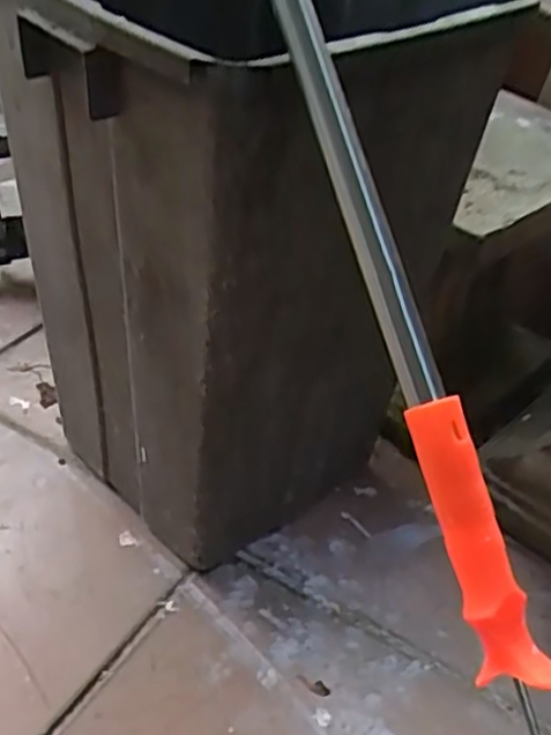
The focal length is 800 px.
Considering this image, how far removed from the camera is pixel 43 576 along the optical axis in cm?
78.0

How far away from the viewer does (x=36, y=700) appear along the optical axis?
2.227 ft

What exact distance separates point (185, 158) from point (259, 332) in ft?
0.464

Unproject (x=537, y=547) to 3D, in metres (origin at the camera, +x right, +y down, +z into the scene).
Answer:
(0.277, 0.190, 0.839)

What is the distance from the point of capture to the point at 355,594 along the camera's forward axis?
0.791 meters

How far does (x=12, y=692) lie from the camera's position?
67.9 centimetres

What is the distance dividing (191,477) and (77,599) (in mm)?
179

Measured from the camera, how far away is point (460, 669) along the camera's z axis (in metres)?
0.747

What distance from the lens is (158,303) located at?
2.062 ft

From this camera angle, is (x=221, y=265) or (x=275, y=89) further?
(x=221, y=265)

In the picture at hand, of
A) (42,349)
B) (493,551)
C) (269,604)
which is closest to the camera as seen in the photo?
(493,551)

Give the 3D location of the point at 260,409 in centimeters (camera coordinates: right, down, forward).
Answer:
(-1.3, 3.7, 69.8)

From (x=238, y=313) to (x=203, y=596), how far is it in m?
0.336

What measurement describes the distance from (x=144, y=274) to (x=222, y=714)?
38.6cm

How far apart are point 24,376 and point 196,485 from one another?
383 millimetres

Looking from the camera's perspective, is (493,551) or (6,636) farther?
(6,636)

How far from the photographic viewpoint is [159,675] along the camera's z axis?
0.708 meters

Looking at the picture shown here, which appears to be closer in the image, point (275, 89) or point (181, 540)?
point (275, 89)

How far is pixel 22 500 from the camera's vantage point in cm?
85.1

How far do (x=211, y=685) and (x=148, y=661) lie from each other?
2.50 inches

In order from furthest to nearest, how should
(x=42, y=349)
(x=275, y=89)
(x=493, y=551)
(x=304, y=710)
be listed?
(x=42, y=349), (x=304, y=710), (x=275, y=89), (x=493, y=551)

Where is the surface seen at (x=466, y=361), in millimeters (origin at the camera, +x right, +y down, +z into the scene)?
(232, -7, 988)

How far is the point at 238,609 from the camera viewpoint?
2.523 feet
